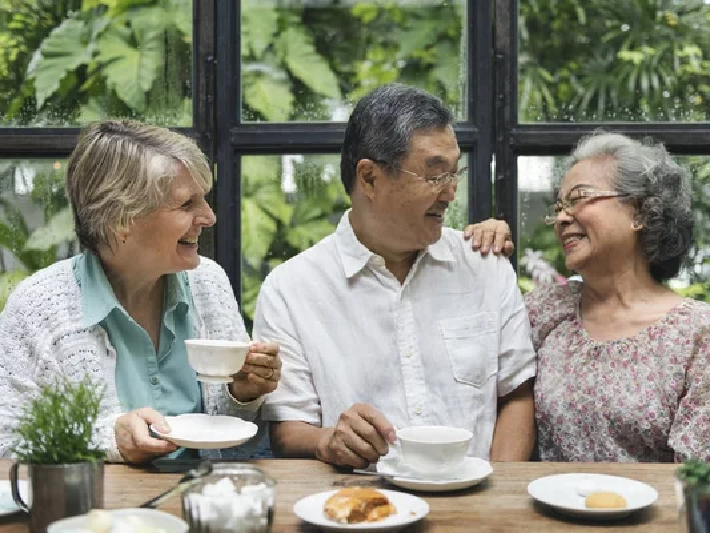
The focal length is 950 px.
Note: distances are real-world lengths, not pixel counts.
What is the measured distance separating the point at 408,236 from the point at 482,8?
34.5 inches

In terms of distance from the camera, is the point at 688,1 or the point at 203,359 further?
the point at 688,1

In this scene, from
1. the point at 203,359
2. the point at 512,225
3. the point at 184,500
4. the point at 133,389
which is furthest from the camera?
the point at 512,225

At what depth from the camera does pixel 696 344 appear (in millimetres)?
2171

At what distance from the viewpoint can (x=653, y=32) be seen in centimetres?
292

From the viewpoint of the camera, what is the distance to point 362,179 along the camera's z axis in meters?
2.37

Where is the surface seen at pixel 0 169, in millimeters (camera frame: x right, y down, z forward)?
(-1095, -299, 2958)

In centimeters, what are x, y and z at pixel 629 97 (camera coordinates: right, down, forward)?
(84, -52, 291)

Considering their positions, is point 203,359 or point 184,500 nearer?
point 184,500

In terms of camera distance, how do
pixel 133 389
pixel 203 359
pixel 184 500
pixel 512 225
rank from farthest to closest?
1. pixel 512 225
2. pixel 133 389
3. pixel 203 359
4. pixel 184 500

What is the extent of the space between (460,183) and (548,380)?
776 mm

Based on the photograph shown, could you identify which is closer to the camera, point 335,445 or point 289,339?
point 335,445

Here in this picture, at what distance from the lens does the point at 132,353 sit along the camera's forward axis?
2.15 meters

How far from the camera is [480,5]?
2.82 m

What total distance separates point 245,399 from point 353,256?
0.47 metres

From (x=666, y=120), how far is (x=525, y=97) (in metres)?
0.43

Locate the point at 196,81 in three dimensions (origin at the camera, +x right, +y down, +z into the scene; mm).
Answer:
(-478, -556, 2876)

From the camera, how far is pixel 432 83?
2.92 m

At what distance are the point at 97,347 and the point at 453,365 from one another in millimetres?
842

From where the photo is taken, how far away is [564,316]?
2415 millimetres

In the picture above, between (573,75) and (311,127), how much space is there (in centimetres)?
82

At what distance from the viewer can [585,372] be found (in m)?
2.26

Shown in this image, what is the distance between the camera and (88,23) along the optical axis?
2955 millimetres
